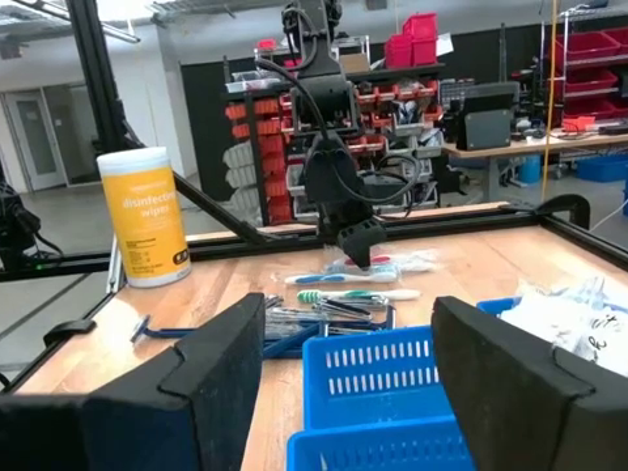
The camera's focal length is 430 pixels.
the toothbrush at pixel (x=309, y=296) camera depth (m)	0.558
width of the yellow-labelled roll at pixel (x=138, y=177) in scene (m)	0.102
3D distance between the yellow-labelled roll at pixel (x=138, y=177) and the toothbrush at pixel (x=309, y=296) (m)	0.311
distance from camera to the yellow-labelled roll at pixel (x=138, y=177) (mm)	627
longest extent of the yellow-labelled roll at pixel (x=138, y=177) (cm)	21.1
